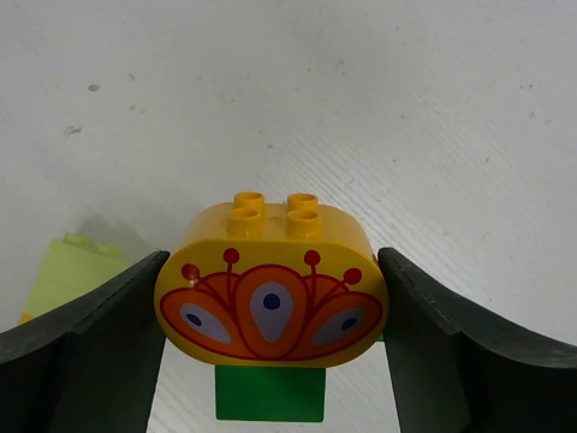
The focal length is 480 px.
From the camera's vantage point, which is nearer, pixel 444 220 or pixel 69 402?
pixel 69 402

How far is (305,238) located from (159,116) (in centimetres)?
18.2

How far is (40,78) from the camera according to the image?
0.266m

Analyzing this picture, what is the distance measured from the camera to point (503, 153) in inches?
11.65

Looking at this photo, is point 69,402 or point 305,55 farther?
point 305,55

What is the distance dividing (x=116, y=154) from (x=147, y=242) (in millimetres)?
53

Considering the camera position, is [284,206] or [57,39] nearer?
[284,206]

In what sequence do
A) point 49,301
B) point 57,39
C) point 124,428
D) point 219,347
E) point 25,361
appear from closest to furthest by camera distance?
point 25,361 < point 124,428 < point 219,347 < point 49,301 < point 57,39

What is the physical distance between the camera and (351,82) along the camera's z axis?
0.941ft

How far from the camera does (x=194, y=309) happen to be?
12.6 centimetres

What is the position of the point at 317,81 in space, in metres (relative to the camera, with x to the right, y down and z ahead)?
(0.018, -0.082, 0.285)

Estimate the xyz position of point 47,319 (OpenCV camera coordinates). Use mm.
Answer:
(-48, 20, 94)

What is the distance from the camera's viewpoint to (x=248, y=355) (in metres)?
0.131

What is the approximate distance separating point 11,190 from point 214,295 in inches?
7.66

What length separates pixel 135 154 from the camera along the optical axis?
27.0 centimetres

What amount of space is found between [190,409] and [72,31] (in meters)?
0.224

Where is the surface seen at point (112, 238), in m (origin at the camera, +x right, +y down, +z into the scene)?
(-0.098, 0.012, 0.266)

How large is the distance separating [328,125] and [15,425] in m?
0.241

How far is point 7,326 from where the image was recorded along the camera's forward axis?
0.257 metres

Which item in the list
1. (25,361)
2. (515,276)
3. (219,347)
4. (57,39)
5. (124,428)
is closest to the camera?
(25,361)

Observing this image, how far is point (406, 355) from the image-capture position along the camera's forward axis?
0.110m

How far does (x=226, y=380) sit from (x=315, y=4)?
9.25 inches

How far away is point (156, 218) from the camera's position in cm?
26.9
